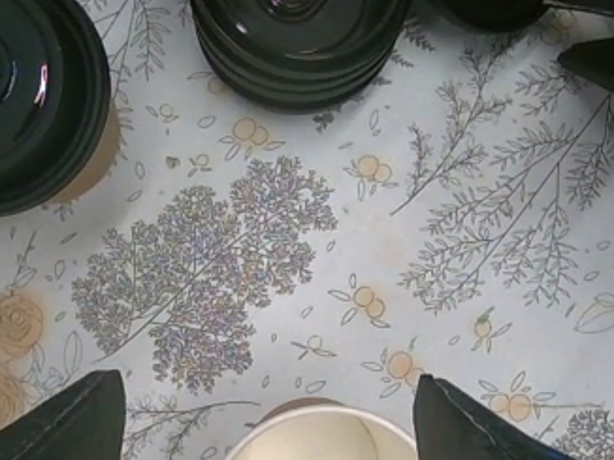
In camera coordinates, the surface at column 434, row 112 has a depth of 14 in.
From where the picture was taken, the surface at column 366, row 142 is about 14 in away.
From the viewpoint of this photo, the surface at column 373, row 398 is 14 in away.
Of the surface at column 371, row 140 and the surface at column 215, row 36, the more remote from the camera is the surface at column 371, row 140.
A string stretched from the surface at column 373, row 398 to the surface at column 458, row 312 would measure 2 in.
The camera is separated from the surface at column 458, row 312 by 14 in.
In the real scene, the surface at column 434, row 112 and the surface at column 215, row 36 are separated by 5 in, point to point.
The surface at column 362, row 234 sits 14 in from the camera.
